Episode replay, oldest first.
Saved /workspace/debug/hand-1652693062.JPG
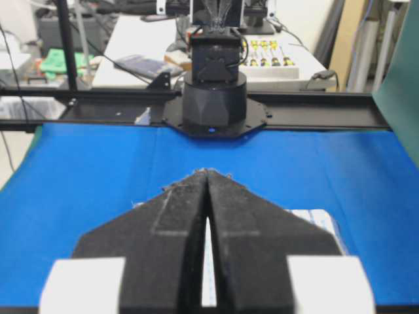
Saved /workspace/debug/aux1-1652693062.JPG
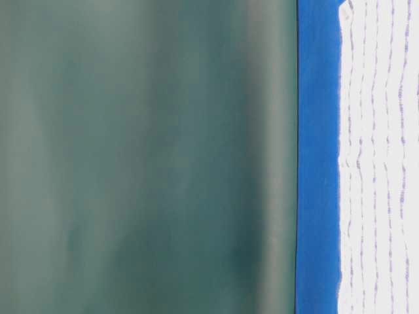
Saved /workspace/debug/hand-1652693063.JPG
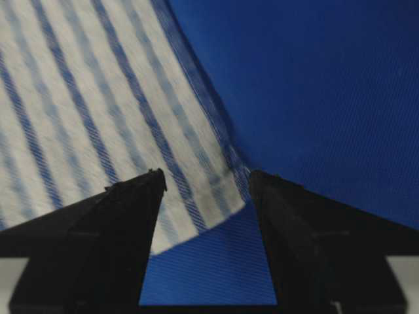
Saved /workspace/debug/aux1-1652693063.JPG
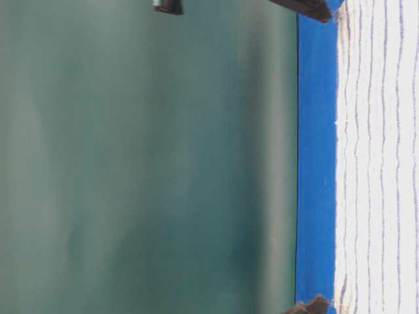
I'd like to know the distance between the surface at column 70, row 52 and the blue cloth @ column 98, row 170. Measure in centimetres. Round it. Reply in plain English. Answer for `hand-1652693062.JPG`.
Estimated: 38 cm.
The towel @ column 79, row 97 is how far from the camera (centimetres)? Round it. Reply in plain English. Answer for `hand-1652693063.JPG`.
Looks like 20 cm.
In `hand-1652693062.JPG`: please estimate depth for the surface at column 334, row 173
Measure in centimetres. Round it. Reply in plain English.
It's roughly 67 cm from the lens.
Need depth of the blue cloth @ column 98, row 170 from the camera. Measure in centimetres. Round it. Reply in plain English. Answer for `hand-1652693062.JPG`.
Around 66 cm.
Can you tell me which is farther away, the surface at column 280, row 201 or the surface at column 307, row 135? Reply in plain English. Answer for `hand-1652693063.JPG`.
It's the surface at column 307, row 135.
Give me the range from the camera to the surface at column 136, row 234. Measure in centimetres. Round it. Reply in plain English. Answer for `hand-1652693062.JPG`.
Somewhere near 9 cm.
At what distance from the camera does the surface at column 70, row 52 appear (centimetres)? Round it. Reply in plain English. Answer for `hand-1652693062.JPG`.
It's about 93 cm away.
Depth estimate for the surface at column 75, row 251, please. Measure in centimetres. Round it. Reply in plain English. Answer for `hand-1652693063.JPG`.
It's 8 cm away.
